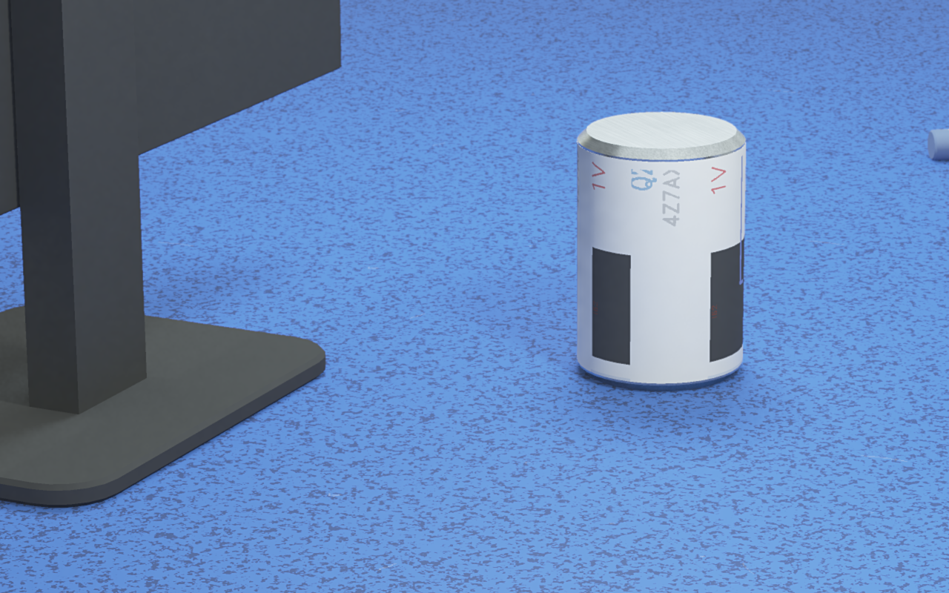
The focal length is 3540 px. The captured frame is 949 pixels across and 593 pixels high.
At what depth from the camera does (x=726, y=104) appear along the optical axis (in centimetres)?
206.4

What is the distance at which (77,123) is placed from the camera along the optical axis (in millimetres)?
1471

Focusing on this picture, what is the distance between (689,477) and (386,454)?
0.422 ft

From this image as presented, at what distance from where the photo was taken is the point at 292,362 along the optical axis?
1566 mm

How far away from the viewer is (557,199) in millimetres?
1865

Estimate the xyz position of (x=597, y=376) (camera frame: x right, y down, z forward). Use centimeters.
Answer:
(5.4, 3.5, 156.3)

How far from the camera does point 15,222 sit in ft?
6.008

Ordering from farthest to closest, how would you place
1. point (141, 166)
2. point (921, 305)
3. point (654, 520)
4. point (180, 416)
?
point (141, 166)
point (921, 305)
point (180, 416)
point (654, 520)

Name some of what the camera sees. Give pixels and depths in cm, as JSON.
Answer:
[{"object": "can", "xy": [660, 250], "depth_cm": 153.3}]

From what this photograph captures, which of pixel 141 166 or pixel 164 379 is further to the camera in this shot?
pixel 141 166

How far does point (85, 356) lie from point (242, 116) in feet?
1.847

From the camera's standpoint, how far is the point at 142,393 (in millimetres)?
1526

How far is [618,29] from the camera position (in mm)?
2262

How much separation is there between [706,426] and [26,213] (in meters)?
0.302

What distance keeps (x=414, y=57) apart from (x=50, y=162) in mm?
737

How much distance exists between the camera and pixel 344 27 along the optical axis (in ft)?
7.465

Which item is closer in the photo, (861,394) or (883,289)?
(861,394)

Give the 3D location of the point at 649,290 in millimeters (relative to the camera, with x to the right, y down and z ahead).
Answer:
(76, -2, 1538)
